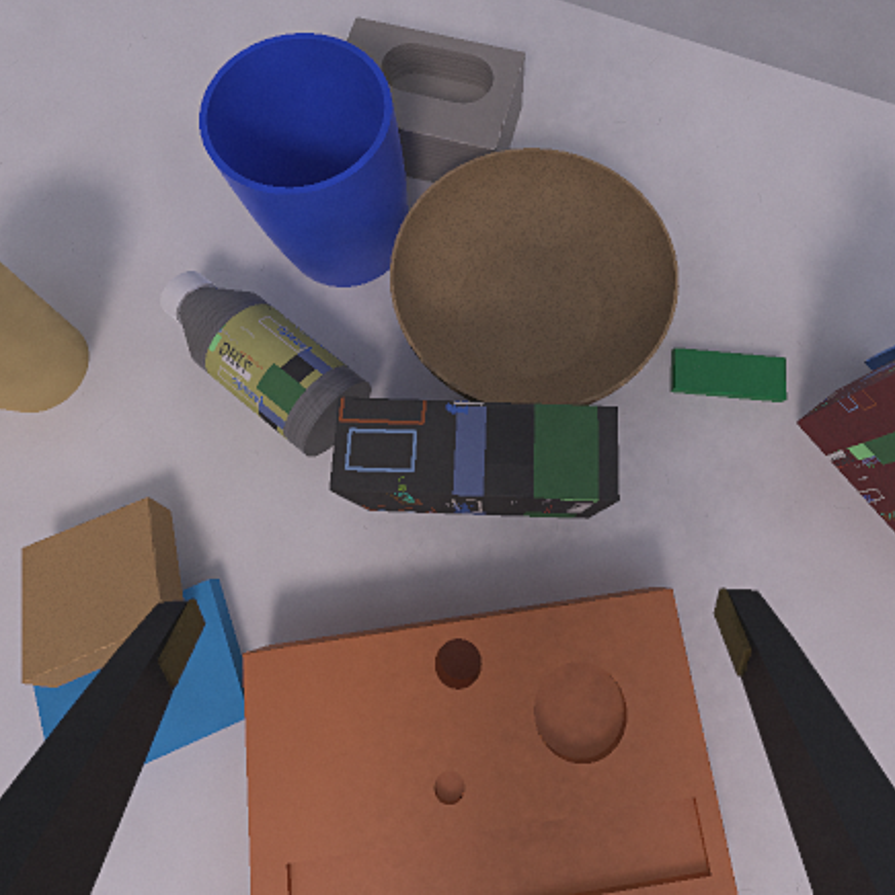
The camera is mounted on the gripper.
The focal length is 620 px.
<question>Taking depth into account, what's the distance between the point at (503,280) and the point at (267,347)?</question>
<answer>6 in.</answer>
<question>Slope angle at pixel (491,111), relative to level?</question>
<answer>0°.</answer>
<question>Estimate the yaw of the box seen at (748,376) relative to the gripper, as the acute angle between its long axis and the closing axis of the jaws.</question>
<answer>7°.</answer>
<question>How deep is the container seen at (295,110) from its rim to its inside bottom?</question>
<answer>4 in.</answer>
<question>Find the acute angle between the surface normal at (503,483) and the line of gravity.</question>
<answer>1°.</answer>
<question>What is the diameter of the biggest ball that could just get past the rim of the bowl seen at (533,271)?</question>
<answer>6 in.</answer>
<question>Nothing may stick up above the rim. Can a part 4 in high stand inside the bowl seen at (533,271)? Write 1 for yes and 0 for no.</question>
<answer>0</answer>
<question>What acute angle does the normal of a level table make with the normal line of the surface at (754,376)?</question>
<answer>0°.</answer>
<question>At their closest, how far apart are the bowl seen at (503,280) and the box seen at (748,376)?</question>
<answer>1 in.</answer>
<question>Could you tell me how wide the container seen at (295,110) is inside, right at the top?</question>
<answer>3 in.</answer>
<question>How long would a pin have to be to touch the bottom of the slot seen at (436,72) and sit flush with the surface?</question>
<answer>1 in.</answer>
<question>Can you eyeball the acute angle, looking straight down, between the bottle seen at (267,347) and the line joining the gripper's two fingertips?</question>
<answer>40°.</answer>
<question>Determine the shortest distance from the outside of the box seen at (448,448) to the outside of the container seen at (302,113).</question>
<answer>4 in.</answer>
